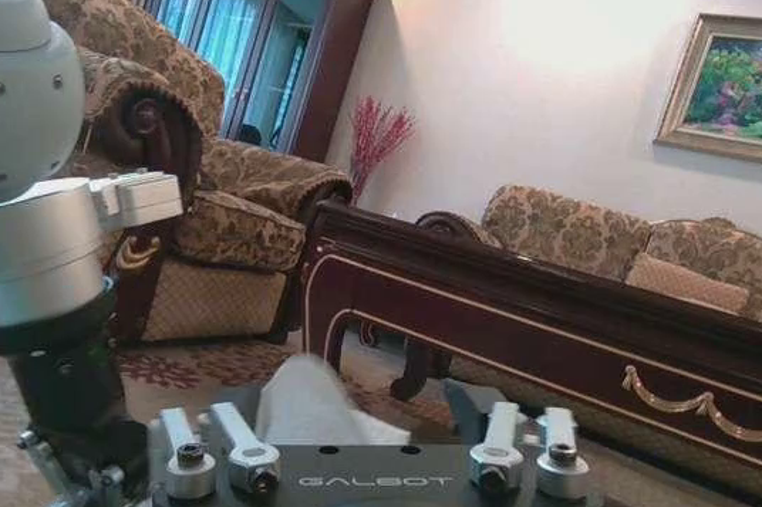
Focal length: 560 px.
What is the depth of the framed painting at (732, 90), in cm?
267.9
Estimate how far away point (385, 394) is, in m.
1.790
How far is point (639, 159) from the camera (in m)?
2.815
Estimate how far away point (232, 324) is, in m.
1.738
